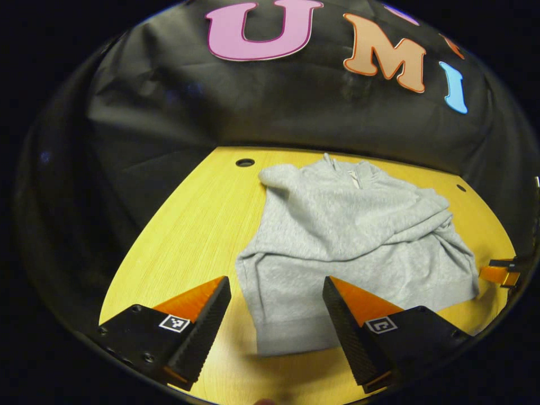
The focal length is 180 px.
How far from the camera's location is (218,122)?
474 millimetres

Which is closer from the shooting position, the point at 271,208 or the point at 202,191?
the point at 271,208

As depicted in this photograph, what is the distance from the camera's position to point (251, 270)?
0.220 meters

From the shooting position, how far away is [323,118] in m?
0.448

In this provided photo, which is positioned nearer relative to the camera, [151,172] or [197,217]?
[197,217]

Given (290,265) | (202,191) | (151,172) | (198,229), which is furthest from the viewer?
(151,172)

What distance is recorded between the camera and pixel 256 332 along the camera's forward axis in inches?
6.07

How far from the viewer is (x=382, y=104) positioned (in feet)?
1.248

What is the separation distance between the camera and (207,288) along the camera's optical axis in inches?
4.56

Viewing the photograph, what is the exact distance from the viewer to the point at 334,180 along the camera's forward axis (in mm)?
393

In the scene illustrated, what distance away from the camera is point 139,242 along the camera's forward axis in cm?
25.7

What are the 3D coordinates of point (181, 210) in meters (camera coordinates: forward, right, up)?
(0.328, -0.177, -0.018)

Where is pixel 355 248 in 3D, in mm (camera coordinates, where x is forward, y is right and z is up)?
(227, 120, -75)

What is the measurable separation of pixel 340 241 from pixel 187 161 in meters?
0.531

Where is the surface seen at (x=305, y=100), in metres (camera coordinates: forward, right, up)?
(0.407, 0.092, 0.312)

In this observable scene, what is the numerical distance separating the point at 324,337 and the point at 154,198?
0.665m

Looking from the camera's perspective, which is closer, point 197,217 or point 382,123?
point 197,217

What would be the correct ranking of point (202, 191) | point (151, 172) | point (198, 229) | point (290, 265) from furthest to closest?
point (151, 172) → point (202, 191) → point (198, 229) → point (290, 265)

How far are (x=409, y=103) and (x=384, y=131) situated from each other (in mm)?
152

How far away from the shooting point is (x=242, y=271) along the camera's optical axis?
0.728 feet

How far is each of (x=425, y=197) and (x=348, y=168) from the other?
22.8 cm

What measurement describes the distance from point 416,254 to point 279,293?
23.6 centimetres

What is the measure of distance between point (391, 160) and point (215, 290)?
26.53 inches
